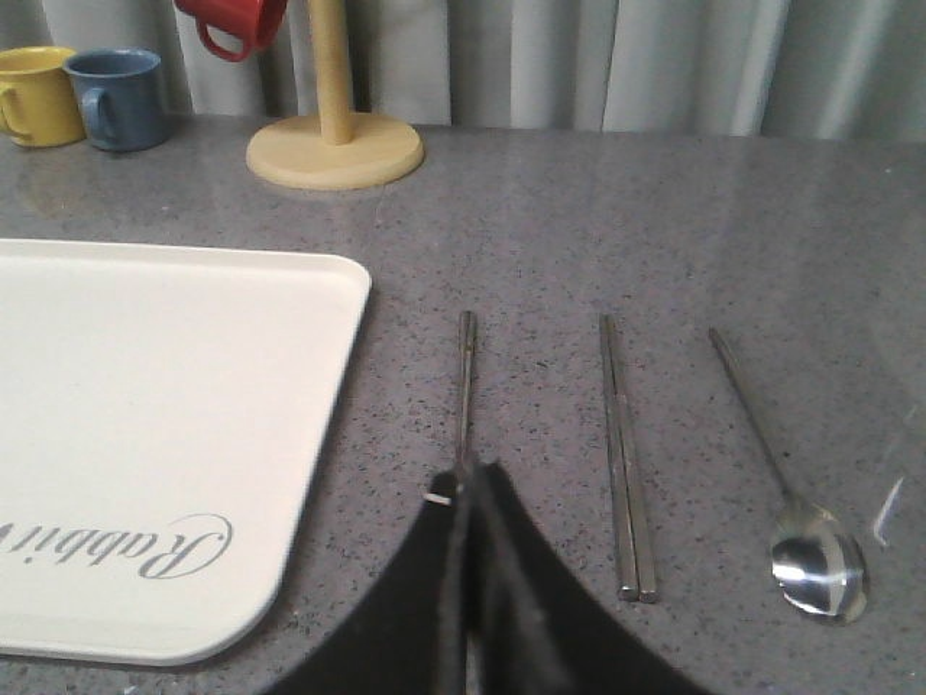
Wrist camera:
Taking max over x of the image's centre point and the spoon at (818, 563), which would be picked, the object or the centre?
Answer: the object
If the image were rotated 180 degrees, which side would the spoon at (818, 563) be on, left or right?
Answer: left
